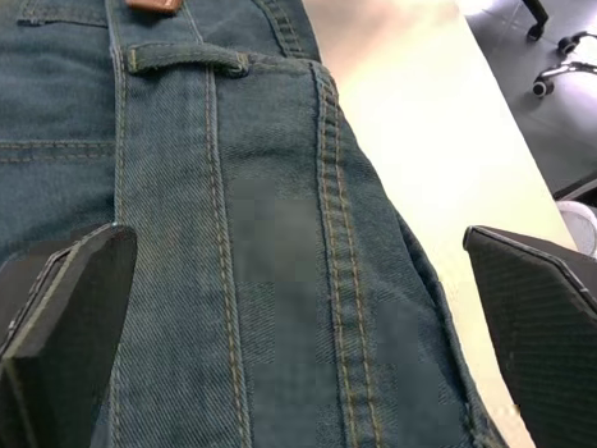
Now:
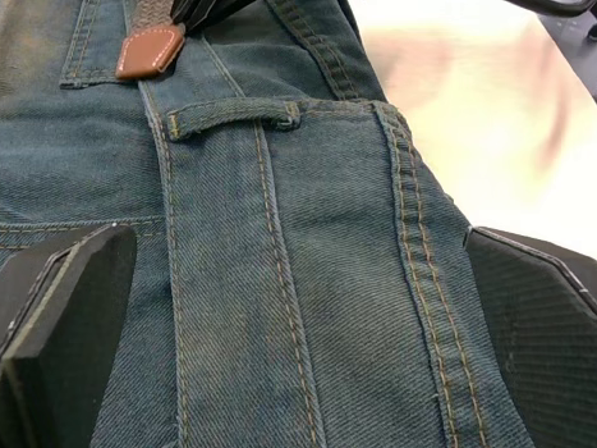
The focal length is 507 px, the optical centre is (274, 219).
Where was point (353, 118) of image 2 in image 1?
[293, 72]
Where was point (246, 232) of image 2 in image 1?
[187, 158]
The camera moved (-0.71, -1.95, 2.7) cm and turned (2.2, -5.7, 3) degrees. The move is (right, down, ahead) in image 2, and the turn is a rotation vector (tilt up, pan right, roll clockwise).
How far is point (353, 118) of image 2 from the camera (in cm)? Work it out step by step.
Same point in image 1: (293, 72)
Lens distortion: small
Corrected for the turn = (293, 72) rotated by (-2.2, 5.7, -3) degrees = (336, 90)
Parallax in y = 90 - 118 = -28 px
Pixels from centre = 90 - 219 = -129 px
Depth = (focal length * move down - pixels from centre * move ahead) / parallax = (507 * (-1.95) - (-129) * 2.7) / (-28) = (-988.65 - (-348.3)) / (-28) = -640.35 / (-28) = 22.9 cm
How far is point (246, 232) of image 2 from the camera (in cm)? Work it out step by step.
Same point in image 1: (187, 158)
Lens distortion: small
Corrected for the turn = (187, 158) rotated by (-2.2, 5.7, -3) degrees = (236, 182)
Parallax in y = 182 - 232 = -50 px
Pixels from centre = 182 - 219 = -37 px
Depth = (focal length * move down - pixels from centre * move ahead) / parallax = (507 * (-1.95) - (-37) * 2.7) / (-50) = (-988.65 - (-99.9)) / (-50) = -888.75 / (-50) = 17.8 cm
